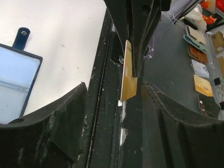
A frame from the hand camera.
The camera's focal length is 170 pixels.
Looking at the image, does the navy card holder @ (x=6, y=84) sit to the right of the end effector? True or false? false
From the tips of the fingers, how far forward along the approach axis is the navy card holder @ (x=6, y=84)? around 90 millimetres
